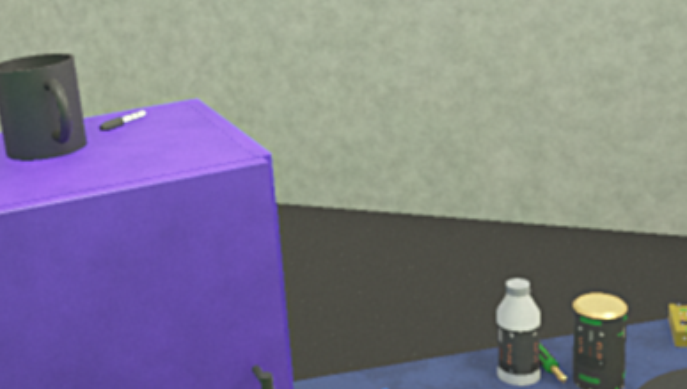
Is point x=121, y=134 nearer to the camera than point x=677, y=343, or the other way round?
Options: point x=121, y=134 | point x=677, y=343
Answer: point x=121, y=134
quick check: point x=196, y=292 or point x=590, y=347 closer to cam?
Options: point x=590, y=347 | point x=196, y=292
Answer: point x=196, y=292
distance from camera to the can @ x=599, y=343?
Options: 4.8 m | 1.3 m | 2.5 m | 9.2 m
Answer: 1.3 m
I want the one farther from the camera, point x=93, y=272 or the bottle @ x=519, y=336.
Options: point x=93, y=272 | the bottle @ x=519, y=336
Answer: the bottle @ x=519, y=336
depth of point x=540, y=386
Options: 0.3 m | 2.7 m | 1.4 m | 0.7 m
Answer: 1.4 m
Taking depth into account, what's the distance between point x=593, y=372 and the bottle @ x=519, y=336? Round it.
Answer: 0.1 m
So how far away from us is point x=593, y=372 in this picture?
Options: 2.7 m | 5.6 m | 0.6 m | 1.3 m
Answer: 1.3 m
